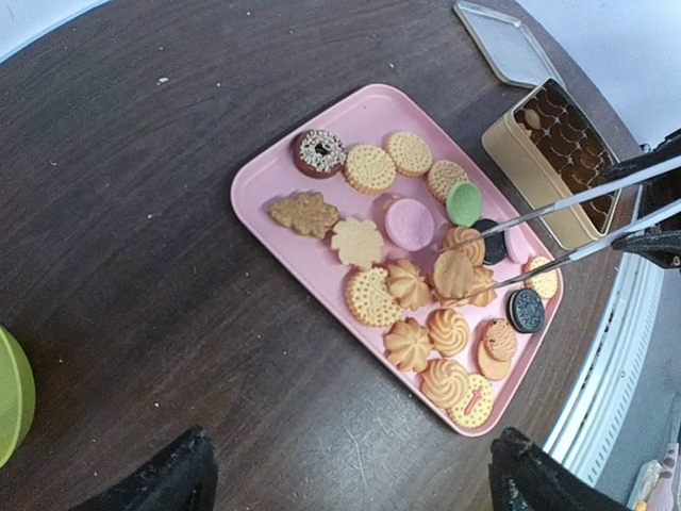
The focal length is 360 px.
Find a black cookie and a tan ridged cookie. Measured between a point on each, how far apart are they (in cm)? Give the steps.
Black cookie: pixel (524, 306), depth: about 32.4 cm
Tan ridged cookie: pixel (369, 165), depth: about 30.6 cm
Difference in the image plane: about 20.0 cm
Depth difference = 32.4 - 30.6 = 1.8 cm
Straight-line distance = sqrt(difference in the image plane^2 + depth difference^2) = sqrt(20.0^2 + 1.8^2) = 20.1 cm
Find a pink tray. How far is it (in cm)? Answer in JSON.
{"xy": [379, 111], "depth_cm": 34.1}
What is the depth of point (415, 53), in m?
0.395
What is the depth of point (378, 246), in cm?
28.3
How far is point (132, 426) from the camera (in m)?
0.204
